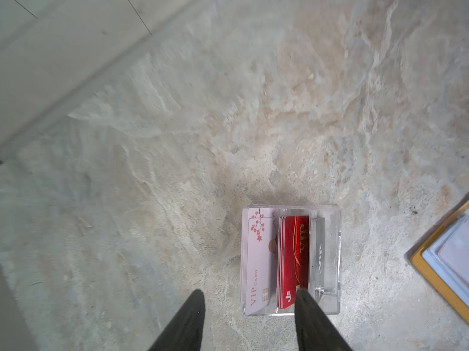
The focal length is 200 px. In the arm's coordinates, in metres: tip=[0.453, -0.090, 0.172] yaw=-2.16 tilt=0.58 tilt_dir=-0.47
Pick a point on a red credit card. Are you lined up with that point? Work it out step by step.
Red credit card: pixel (292, 225)
Going straight down, the gripper lands at: (254, 253)
Gap right in the picture ≈ 0.040 m
Gap up in the picture ≈ 0.023 m
Picture right, in the arm's axes = (cos(yaw), sin(yaw)) = (cos(-2.16), sin(-2.16)) = (-0.556, -0.831)
Picture up, in the arm's axes = (-sin(yaw), cos(yaw)) = (0.831, -0.556)
Move = gap right · picture right + gap up · picture up = 0.040 · (-0.556, -0.831) + 0.023 · (0.831, -0.556) = (-0.003, -0.046) m
Goal = tip + move = (0.453, -0.090) + (-0.003, -0.046) = (0.450, -0.136) m
Distance to move = √((-0.003)² + (-0.046)²) = 0.046 m
Lined up (within 0.02 m)? 0.046 ≥ 0.02, so no
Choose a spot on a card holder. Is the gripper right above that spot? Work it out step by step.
Card holder: pixel (318, 261)
Going straight down, the gripper lands at: (254, 253)
Gap right in the picture ≈ 0.068 m
Gap up in the picture ≈ -0.014 m
Picture right, in the arm's axes = (cos(yaw), sin(yaw)) = (cos(-2.16), sin(-2.16)) = (-0.556, -0.831)
Picture up, in the arm's axes = (-sin(yaw), cos(yaw)) = (0.831, -0.556)
Move = gap right · picture right + gap up · picture up = 0.068 · (-0.556, -0.831) + (-0.014) · (0.831, -0.556) = (-0.049, -0.049) m
Goal = tip + move = (0.453, -0.090) + (-0.049, -0.049) = (0.404, -0.139) m
Distance to move = √((-0.049)² + (-0.049)²) = 0.069 m
Lined up (within 0.02 m)? 0.069 ≥ 0.02, so no
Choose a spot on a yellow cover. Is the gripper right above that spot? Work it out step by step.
Yellow cover: pixel (420, 263)
Going straight down, the gripper lands at: (254, 253)
Gap right in the picture ≈ 0.199 m
Gap up in the picture ≈ -0.022 m
Picture right, in the arm's axes = (cos(yaw), sin(yaw)) = (cos(-2.16), sin(-2.16)) = (-0.556, -0.831)
Picture up, in the arm's axes = (-sin(yaw), cos(yaw)) = (0.831, -0.556)
Move = gap right · picture right + gap up · picture up = 0.199 · (-0.556, -0.831) + (-0.022) · (0.831, -0.556) = (-0.129, -0.153) m
Goal = tip + move = (0.453, -0.090) + (-0.129, -0.153) = (0.324, -0.243) m
Distance to move = √((-0.129)² + (-0.153)²) = 0.200 m
Lined up (within 0.02 m)? 0.200 ≥ 0.02, so no
